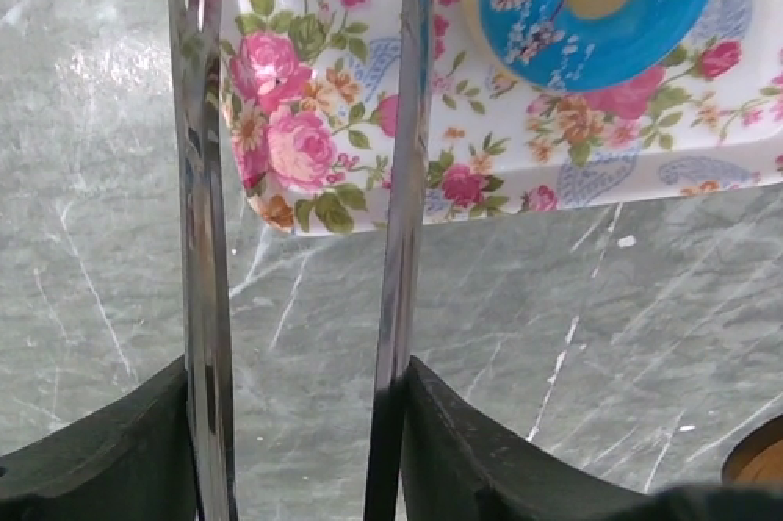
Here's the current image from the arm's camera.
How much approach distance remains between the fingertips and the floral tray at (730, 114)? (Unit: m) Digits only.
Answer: 0.108
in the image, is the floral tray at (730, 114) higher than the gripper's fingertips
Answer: Yes
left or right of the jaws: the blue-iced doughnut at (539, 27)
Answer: right
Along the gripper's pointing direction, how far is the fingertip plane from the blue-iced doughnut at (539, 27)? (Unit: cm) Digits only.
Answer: 8.2
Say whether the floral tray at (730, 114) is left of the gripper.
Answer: No
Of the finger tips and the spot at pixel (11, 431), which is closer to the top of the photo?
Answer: The finger tips
